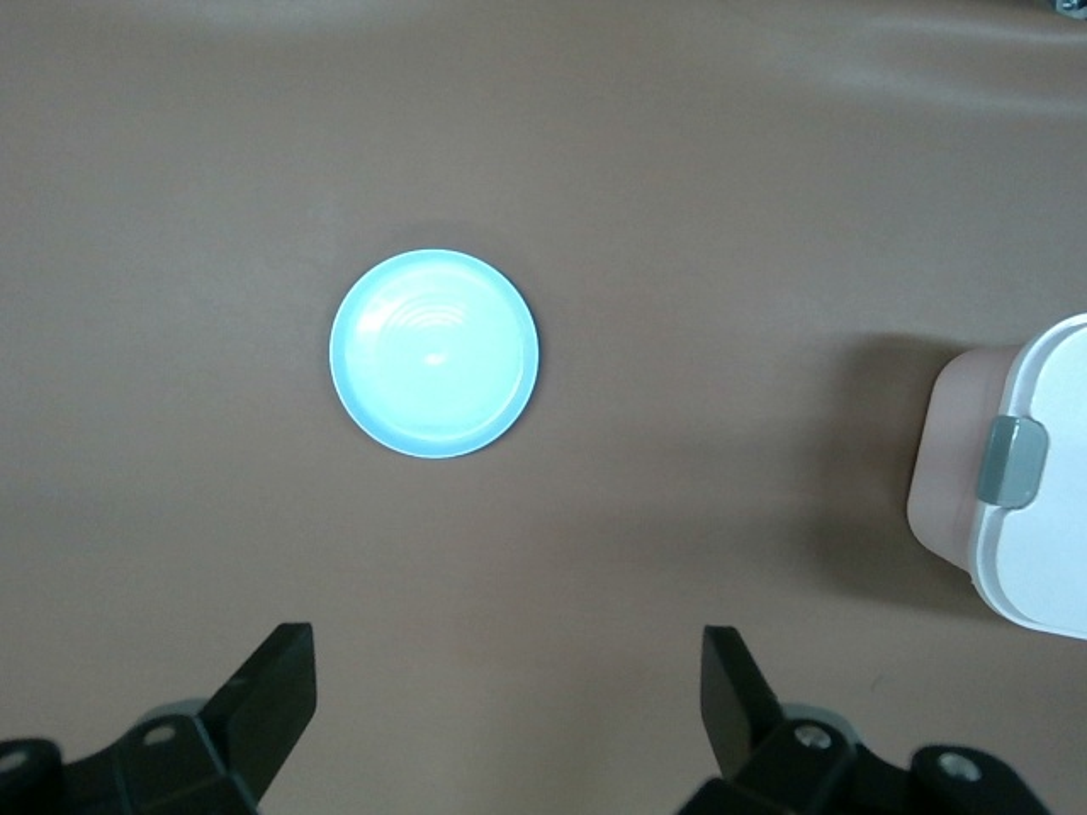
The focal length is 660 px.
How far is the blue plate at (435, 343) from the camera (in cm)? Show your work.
Real size ~ 18.5 cm
Edge pixels: (433, 250), (433, 457)
Apparent size = 457 - 250 = 207 px
Distance = focal length * real size / apparent size = 660 * 18.5 / 207 = 59.0 cm
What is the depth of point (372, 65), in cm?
58.1
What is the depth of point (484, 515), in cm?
61.6
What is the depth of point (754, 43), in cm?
59.1
